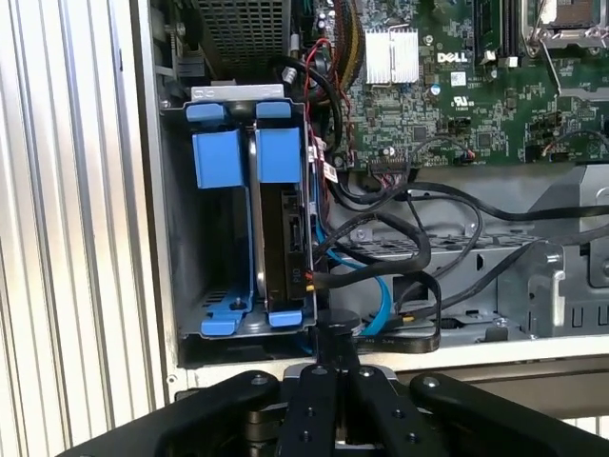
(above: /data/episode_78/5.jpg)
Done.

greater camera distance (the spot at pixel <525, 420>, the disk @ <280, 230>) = disk @ <280, 230>
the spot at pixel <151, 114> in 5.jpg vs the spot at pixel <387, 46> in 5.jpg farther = spot at pixel <387, 46> in 5.jpg
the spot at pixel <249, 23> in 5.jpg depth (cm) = 22.1
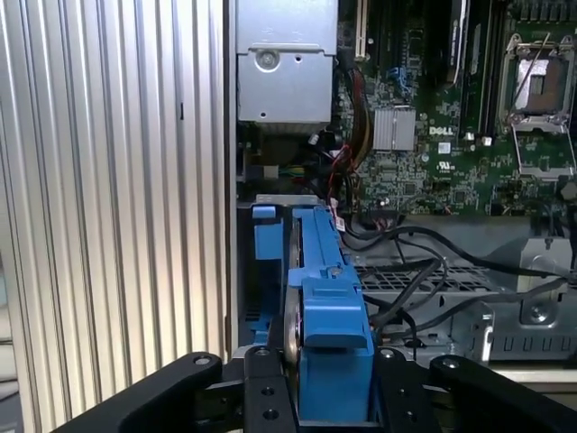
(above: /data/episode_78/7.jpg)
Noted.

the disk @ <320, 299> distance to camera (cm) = 11.4
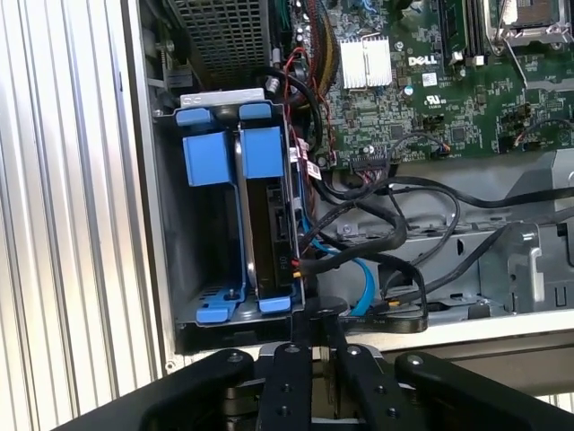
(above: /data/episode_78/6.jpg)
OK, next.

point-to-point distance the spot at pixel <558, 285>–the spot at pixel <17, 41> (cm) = 50.0
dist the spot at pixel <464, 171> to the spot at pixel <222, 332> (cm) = 28.2
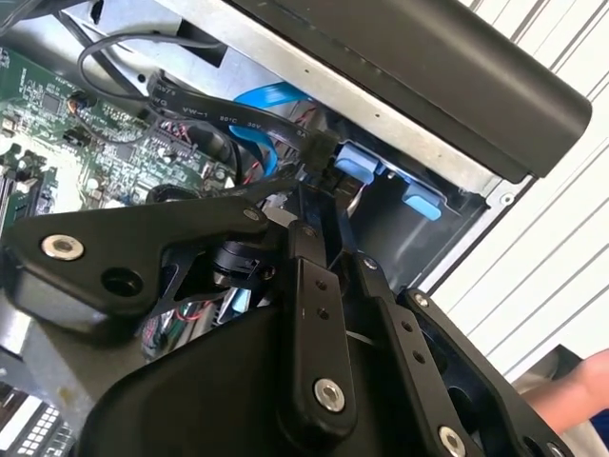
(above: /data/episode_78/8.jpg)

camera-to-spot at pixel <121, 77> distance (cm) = 27.2
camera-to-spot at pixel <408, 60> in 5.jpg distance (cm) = 31.1
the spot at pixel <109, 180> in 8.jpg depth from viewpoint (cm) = 30.4
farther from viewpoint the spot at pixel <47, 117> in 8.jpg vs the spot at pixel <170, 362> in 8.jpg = spot at pixel <47, 117> in 8.jpg
